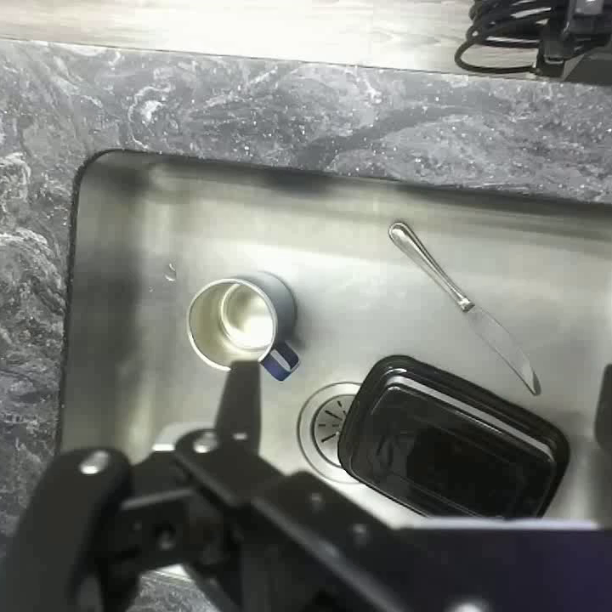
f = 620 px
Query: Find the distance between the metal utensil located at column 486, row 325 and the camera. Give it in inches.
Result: 25.3in from the camera.
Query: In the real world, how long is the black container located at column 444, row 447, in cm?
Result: I make the black container located at column 444, row 447 about 21.9cm.
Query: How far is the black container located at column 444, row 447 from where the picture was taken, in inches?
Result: Roughly 25.0in.
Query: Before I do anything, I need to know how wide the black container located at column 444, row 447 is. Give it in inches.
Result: The black container located at column 444, row 447: about 5.6in.
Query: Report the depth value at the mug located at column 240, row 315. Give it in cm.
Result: I'd say 69.3cm.
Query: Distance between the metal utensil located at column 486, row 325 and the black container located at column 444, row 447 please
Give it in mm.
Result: The distance is about 131mm.
